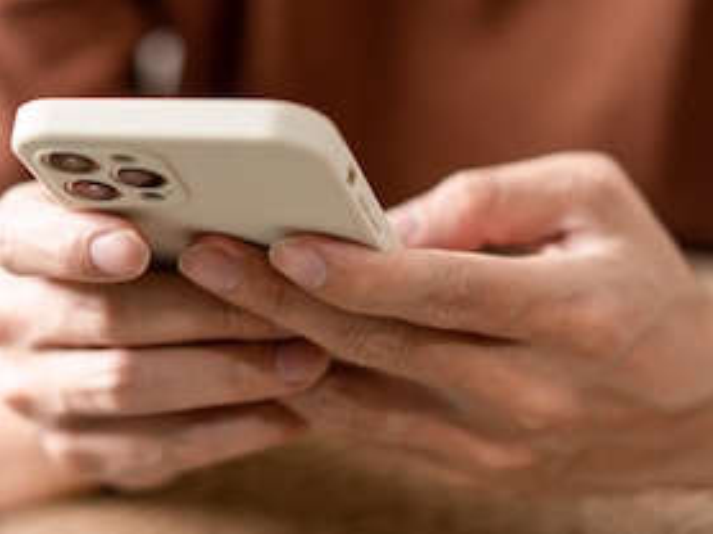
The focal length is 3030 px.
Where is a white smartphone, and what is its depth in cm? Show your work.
Pixel: (198, 170)
Edges: (14, 139), (378, 201)
Apparent span = sqrt((378 - 14)**2 + (201 - 139)**2) = 369 px
True span ~ 9.0 cm
Distance from the camera = focal length * true span / apparent span = 3030 * 9.0 / 369 = 73.9 cm
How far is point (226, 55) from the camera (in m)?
1.103
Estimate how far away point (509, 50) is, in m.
1.053
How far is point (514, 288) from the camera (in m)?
0.814
